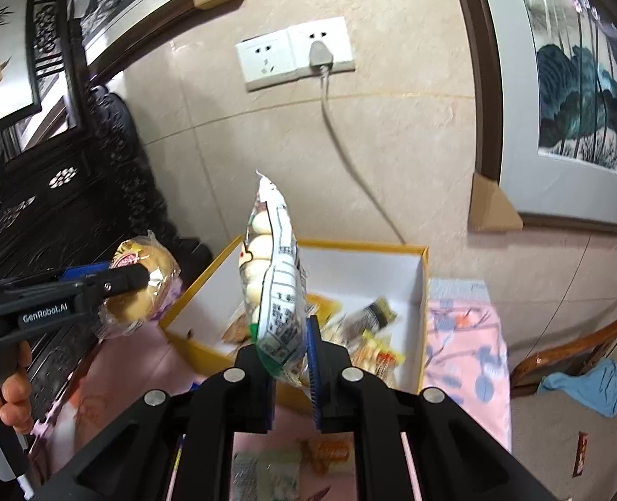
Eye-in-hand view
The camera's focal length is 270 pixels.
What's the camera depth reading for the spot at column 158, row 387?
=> 34.5 cm
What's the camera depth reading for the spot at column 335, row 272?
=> 43.9 cm
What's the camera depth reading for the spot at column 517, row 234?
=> 37.5 cm
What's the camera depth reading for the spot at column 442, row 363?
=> 32.3 cm
